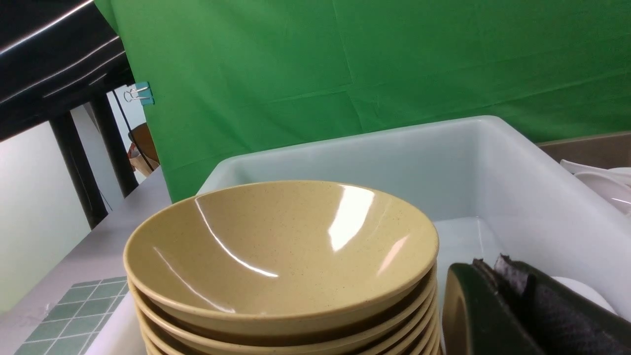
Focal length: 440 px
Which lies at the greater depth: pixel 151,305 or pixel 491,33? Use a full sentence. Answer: Comparing how far pixel 151,305 and pixel 491,33 are from the camera, the farther is pixel 491,33.
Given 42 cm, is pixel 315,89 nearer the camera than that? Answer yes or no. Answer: No
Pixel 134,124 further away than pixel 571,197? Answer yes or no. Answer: Yes
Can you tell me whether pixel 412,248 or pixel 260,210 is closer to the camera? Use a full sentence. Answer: In the comparison between pixel 412,248 and pixel 260,210, the closer to the camera is pixel 412,248.
